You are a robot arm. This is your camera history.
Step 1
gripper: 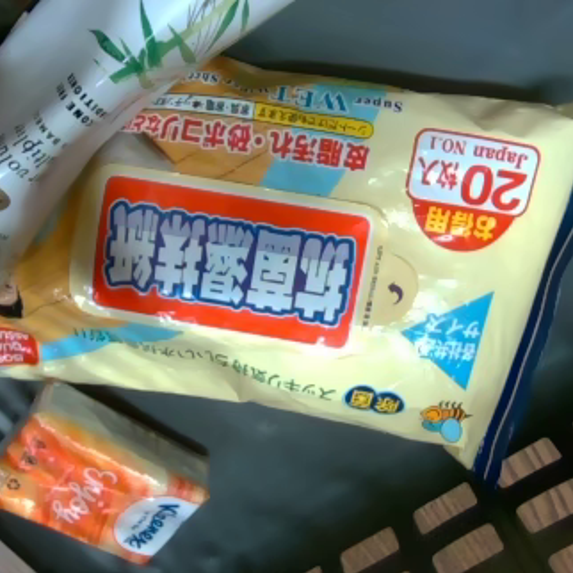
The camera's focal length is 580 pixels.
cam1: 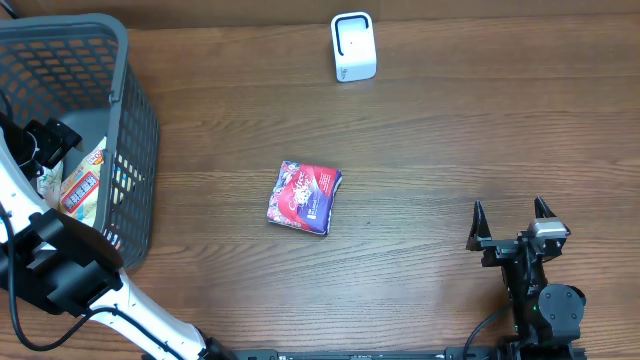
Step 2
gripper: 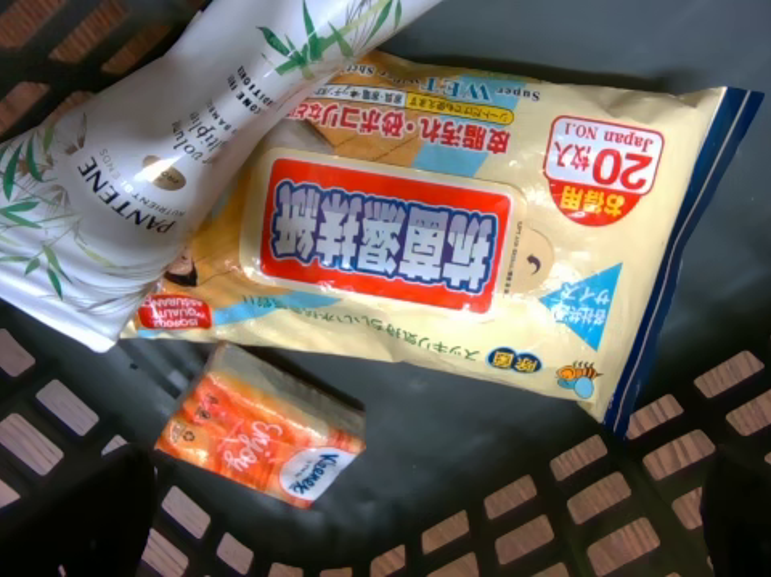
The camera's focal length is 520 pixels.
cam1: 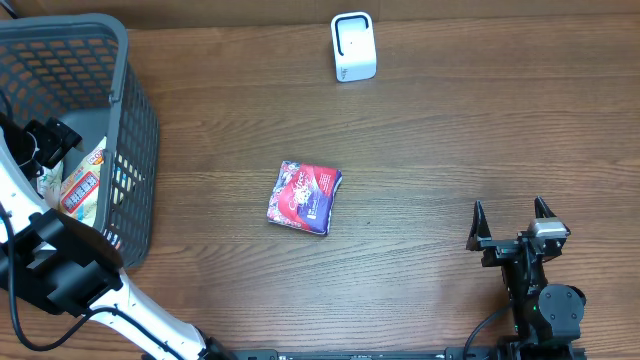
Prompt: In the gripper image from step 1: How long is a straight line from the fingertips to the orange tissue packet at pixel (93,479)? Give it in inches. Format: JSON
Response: {"estimate_in": 5}

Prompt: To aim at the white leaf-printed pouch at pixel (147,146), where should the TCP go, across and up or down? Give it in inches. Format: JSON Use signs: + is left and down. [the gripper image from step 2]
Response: {"left_in": 3, "down_in": -2}

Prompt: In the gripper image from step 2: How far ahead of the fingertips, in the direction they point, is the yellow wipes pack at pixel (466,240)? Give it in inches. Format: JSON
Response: {"estimate_in": 4}

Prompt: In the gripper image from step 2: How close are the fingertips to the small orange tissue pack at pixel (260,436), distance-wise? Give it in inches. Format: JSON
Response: {"estimate_in": 5}

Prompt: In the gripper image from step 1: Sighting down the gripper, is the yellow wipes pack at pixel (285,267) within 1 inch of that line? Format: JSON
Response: {"estimate": true}

